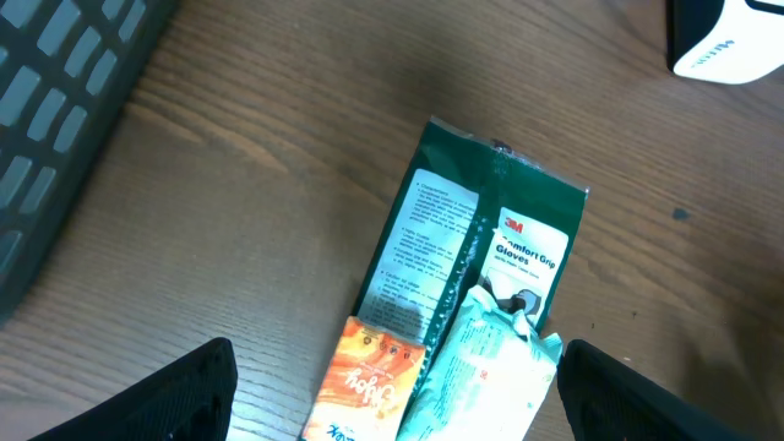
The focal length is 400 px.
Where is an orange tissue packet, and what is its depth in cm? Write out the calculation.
Position in the image: (376, 360)
Opposite edges: (324, 376), (404, 408)
Size in pixels = √((404 − 324)² + (408 − 376)²) = 86 px
Actual size ≈ 5.0 cm
Distance from the camera = focal length × actual size ÷ size in pixels = 400 × 5.0 ÷ 86 = 23.3 cm
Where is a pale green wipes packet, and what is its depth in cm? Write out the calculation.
Position in the image: (491, 375)
Opposite edges: (434, 361), (536, 411)
Size in pixels = √((536 − 434)² + (411 − 361)²) = 114 px
Actual size ≈ 7.2 cm
Distance from the camera = focal length × actual size ÷ size in pixels = 400 × 7.2 ÷ 114 = 25.3 cm
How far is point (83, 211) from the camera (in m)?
0.255
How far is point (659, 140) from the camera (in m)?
0.340
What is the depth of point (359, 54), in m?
0.303
